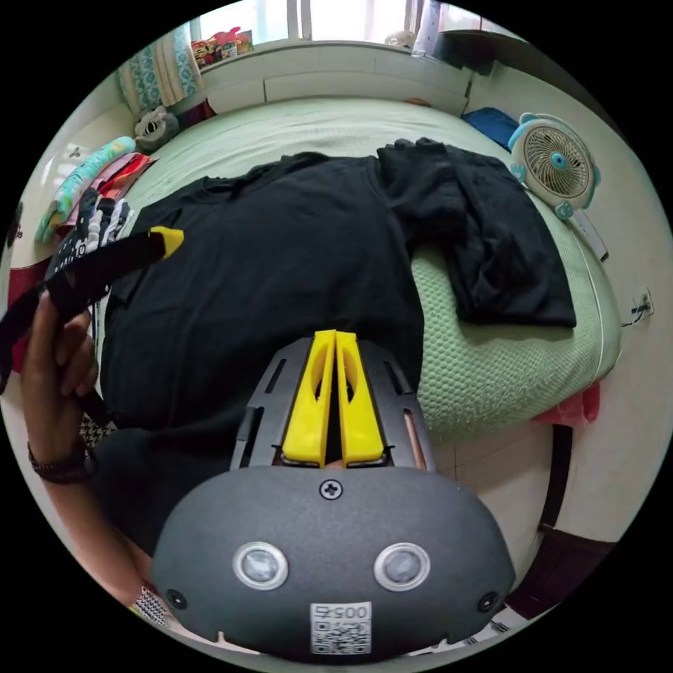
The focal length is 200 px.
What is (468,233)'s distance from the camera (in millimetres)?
170

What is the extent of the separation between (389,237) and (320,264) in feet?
0.28

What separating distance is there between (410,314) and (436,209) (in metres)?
0.13

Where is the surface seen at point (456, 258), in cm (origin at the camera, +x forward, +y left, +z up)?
(17.0, -12.0, 8.5)

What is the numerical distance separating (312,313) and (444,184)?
239 millimetres

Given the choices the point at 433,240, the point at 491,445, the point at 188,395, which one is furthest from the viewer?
the point at 491,445

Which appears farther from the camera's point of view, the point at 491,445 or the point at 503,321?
the point at 491,445

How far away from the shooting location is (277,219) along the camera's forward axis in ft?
0.71

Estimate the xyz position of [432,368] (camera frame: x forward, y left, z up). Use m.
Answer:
(0.169, -0.087, -0.025)

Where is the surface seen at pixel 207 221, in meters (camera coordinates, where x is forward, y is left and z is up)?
(0.227, 0.199, 0.182)

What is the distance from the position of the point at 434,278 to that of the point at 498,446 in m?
0.84

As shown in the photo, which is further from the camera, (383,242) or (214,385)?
(383,242)

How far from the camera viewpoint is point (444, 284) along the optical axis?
0.19 meters

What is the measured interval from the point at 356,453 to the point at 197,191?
45.2cm

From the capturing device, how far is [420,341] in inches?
6.74

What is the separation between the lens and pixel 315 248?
19.9cm

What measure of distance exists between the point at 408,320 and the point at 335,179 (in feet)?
0.79

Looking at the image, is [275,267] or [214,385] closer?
[214,385]

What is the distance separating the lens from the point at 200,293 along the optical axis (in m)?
0.19

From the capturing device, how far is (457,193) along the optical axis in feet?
0.58

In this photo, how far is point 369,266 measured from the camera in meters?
0.19

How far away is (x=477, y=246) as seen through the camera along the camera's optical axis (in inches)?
6.41

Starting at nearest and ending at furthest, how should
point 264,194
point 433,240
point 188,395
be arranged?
point 188,395 → point 433,240 → point 264,194
